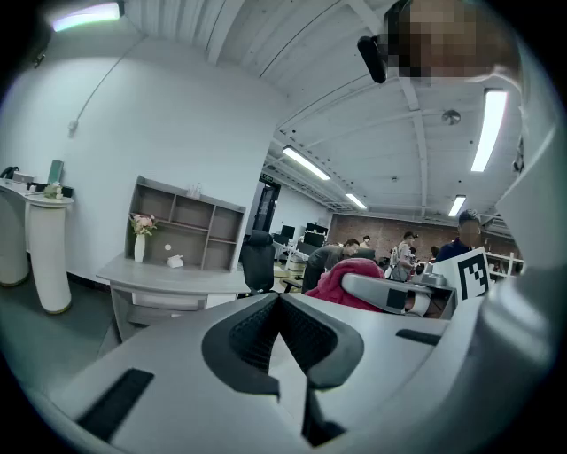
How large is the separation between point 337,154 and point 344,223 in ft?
12.387

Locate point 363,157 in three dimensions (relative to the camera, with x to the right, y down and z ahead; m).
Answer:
(1.628, -1.413, 2.297)

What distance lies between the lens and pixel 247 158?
47.94 inches

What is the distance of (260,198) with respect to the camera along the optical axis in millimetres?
5137

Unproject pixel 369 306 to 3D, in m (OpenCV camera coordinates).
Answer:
(0.105, 0.097, 0.132)

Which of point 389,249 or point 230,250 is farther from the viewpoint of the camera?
point 389,249

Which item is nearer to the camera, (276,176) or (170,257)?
(170,257)

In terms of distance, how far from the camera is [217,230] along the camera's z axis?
44.89 inches

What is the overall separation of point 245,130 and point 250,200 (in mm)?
727

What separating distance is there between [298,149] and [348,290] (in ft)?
9.593

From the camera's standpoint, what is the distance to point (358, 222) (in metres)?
5.297

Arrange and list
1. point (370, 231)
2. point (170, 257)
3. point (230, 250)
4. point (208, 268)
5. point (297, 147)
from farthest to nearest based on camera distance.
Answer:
point (370, 231) → point (297, 147) → point (230, 250) → point (208, 268) → point (170, 257)

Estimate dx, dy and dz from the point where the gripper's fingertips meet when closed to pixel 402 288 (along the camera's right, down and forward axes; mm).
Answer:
(114, 10, -7)

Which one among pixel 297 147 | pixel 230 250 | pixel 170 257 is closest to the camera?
pixel 170 257

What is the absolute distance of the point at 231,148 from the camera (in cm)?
111.0

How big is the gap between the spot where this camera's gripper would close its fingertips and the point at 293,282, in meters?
1.593

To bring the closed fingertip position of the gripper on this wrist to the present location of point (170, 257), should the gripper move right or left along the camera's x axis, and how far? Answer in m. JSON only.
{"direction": "left", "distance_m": 0.902}

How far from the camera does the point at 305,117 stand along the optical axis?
173.6 cm

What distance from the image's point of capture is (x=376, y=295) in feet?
0.395

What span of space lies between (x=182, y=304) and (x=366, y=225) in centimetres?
604.5

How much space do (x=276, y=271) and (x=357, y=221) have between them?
4.142 meters

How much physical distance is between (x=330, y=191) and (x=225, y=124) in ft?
13.681

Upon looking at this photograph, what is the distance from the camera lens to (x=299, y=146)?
8.258 ft

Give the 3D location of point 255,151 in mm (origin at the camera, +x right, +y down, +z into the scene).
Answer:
(-285, -780, 1254)

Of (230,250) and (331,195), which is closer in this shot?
(230,250)

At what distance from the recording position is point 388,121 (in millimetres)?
1275

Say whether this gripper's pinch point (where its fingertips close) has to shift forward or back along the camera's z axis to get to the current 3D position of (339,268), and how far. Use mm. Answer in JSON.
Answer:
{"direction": "forward", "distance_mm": 47}
